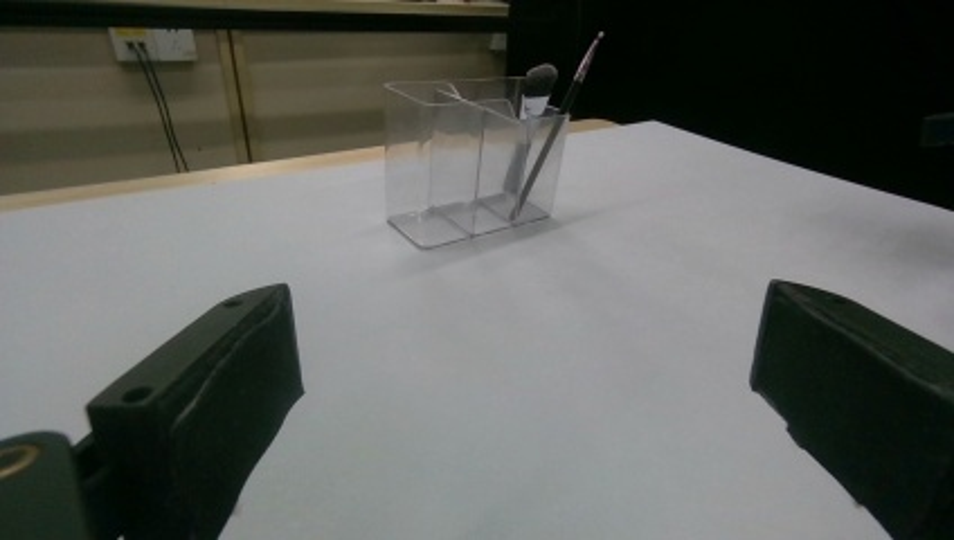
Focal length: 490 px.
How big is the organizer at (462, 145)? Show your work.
Actual span ≈ 13.3 cm
Edges: (386, 166), (562, 159)
Span in pixels = √((562 − 386)² + (166 − 159)²) = 176 px
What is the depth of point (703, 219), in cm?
42.8
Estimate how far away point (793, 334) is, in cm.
8.2
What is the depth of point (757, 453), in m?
0.214
